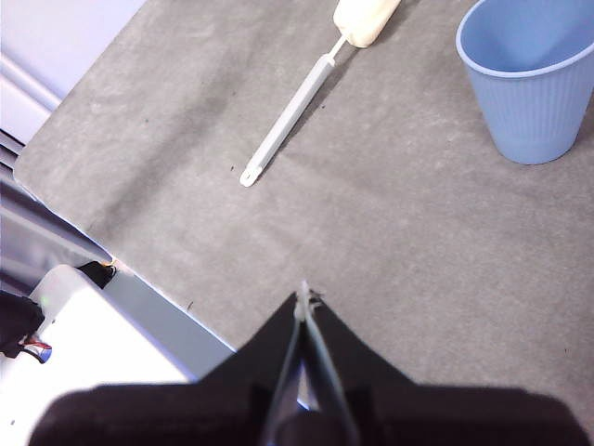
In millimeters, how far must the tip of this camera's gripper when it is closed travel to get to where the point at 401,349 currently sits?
190

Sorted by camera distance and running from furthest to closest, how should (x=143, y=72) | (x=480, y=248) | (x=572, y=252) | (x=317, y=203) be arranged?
(x=143, y=72) > (x=317, y=203) > (x=480, y=248) > (x=572, y=252)

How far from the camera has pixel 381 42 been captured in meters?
0.456

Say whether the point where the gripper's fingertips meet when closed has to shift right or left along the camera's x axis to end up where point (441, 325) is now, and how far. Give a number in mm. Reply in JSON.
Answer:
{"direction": "right", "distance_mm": 96}

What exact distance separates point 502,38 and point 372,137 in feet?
0.466

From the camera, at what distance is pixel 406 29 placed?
17.66 inches

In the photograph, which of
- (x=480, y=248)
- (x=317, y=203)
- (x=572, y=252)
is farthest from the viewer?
(x=317, y=203)

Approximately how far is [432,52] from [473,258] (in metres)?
0.224

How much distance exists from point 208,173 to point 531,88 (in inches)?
13.57

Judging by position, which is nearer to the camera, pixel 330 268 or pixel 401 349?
pixel 401 349

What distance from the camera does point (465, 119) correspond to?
0.363 metres

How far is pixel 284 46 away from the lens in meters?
0.533

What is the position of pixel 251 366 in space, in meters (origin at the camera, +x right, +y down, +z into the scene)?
(-0.011, 0.029, 0.085)

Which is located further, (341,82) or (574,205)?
(341,82)

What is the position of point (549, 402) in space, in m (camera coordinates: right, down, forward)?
(0.034, 0.025, 0.057)

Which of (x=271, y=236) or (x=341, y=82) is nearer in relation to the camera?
(x=271, y=236)

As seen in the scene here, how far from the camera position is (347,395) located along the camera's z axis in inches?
2.92

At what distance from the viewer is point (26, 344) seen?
49.1 centimetres

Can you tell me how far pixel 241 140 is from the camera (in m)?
0.484

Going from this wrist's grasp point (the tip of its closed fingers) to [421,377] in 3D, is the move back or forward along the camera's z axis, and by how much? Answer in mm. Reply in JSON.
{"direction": "forward", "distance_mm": 150}

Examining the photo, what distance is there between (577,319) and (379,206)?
6.41 inches

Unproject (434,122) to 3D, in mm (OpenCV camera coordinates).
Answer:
(117, -89, 376)

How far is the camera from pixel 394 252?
335 millimetres

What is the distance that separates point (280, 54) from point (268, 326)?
1.599ft

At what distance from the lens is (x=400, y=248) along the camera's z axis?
1.098ft

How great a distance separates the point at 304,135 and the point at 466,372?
0.275 meters

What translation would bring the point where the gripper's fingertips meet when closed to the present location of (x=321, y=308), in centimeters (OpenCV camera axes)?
(0.5, -0.2, -1.7)
